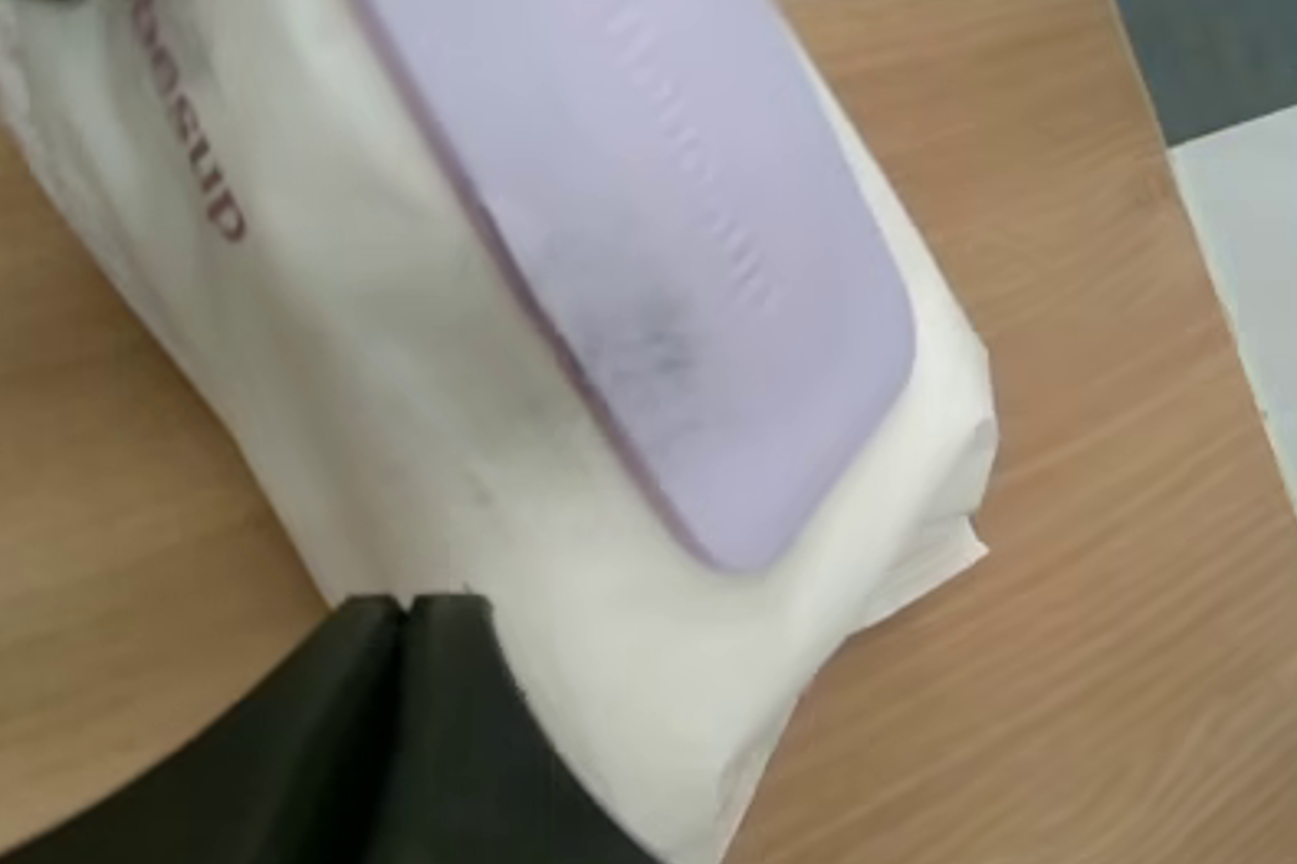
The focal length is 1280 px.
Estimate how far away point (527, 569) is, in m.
0.17
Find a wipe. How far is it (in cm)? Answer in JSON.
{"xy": [208, 113], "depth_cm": 16.3}
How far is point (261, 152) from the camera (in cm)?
16.0
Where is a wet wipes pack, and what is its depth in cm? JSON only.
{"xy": [435, 123], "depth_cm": 15.8}
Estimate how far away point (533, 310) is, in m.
0.16
